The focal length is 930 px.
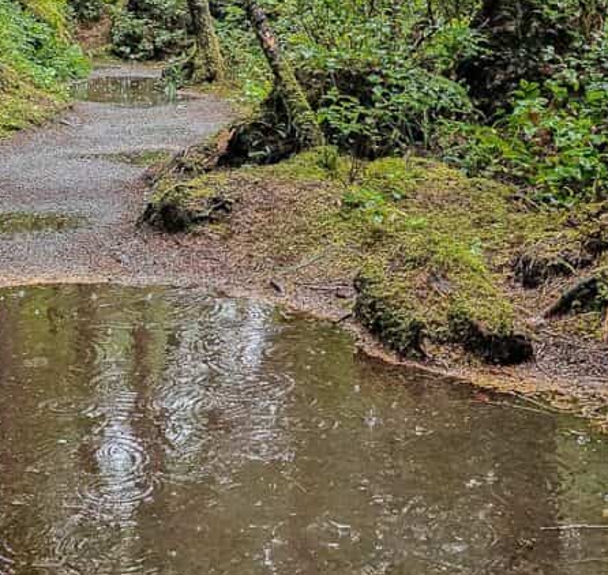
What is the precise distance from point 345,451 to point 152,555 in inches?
37.9

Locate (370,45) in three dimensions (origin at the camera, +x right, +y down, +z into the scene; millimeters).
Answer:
(584, -2145, 8064)

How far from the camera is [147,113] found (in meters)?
12.0

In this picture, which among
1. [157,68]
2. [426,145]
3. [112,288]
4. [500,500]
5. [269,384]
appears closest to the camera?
[500,500]

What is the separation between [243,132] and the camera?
8009 mm

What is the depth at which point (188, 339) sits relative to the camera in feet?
16.0

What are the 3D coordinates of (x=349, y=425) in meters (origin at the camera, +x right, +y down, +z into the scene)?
(0.18, 0.55, 3.86)

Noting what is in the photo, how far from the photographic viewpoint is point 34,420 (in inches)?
151

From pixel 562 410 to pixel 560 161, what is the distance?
2768 millimetres

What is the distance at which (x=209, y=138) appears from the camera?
8.42m

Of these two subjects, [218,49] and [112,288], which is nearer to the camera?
[112,288]

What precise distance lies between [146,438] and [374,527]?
1075 mm

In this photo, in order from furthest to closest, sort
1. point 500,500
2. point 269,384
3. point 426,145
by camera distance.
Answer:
point 426,145 → point 269,384 → point 500,500

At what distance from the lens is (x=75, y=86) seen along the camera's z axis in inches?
566

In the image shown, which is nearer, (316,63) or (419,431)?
(419,431)

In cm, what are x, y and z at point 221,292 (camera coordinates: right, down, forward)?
(-51, 2, 576)

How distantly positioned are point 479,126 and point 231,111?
17.6 ft

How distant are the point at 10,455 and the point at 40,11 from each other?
44.9ft

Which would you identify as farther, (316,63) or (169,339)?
(316,63)

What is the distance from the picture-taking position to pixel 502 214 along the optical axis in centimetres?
634

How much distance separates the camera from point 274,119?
805 cm

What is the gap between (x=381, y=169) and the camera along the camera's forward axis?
7199 mm

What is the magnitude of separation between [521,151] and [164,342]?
3.24m
